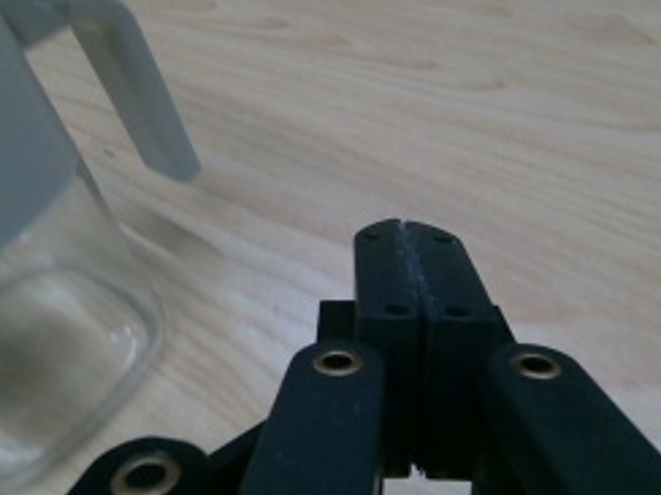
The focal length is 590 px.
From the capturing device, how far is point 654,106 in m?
0.239

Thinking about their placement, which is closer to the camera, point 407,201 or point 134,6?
point 407,201

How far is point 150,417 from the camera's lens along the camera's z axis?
174mm

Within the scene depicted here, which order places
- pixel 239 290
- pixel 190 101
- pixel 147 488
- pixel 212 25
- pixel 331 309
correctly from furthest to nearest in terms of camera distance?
pixel 212 25 → pixel 190 101 → pixel 239 290 → pixel 331 309 → pixel 147 488

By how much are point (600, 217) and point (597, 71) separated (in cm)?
9.0

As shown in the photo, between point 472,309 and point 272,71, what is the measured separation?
0.229m

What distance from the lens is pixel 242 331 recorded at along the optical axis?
19.0 cm

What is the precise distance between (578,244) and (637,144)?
2.38 inches

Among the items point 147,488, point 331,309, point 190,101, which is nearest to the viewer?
point 147,488

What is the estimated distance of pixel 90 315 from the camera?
0.658ft

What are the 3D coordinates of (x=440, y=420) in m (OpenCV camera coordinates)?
(0.015, 0.024, 0.080)

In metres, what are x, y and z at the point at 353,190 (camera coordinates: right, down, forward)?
(0.009, -0.022, 0.226)

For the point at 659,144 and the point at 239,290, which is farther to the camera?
the point at 659,144

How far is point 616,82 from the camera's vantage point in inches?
9.93

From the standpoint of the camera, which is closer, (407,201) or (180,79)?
(407,201)

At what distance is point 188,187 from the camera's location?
0.237 m

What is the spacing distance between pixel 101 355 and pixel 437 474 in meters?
0.139

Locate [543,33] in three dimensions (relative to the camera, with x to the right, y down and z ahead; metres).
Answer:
(0.103, -0.104, 0.281)

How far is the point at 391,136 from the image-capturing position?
244 mm

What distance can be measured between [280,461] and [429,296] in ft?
0.118

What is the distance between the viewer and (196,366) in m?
0.183

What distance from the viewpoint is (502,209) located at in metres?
0.212

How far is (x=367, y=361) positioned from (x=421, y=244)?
0.036 m
